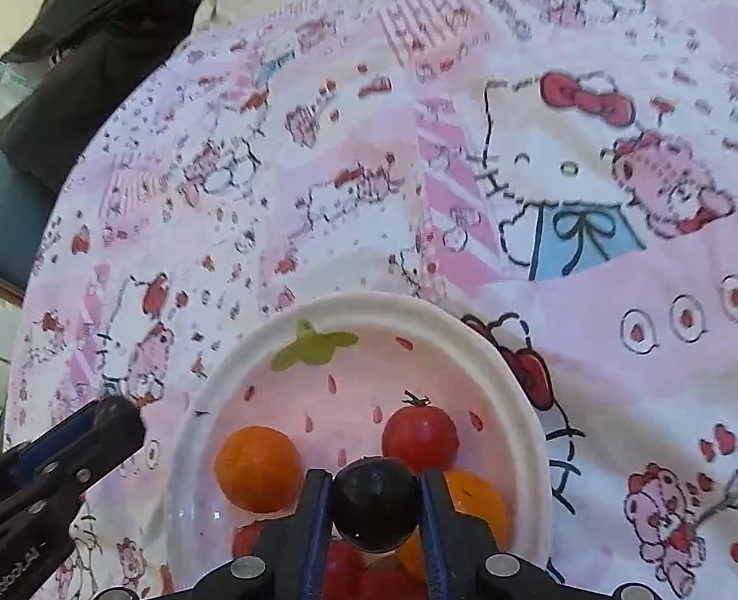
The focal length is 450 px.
more distant of the surface at (x=244, y=101) / the surface at (x=694, y=300) = The surface at (x=244, y=101)
nearest to cam (the surface at (x=10, y=280)|the surface at (x=441, y=320)) = The surface at (x=441, y=320)
farther target (the surface at (x=412, y=14), the surface at (x=283, y=298)) = The surface at (x=412, y=14)
the surface at (x=650, y=186) depth (from camera) = 6.5 inches
the surface at (x=283, y=298) to the surface at (x=694, y=300) dist = 8.0 inches
